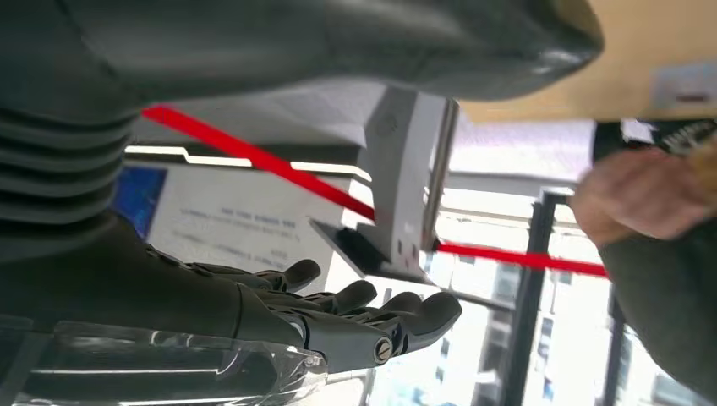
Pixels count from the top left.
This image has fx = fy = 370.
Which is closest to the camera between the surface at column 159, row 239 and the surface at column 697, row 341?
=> the surface at column 697, row 341
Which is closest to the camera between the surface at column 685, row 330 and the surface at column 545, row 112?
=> the surface at column 545, row 112
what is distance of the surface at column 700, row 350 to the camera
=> approx. 56.1 centimetres
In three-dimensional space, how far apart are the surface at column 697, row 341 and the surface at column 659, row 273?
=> approx. 11.0 centimetres
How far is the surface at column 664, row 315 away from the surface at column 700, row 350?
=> approx. 6.3 centimetres
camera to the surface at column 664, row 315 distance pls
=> approx. 58.4 centimetres
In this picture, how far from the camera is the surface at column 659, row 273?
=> approx. 58.3 centimetres
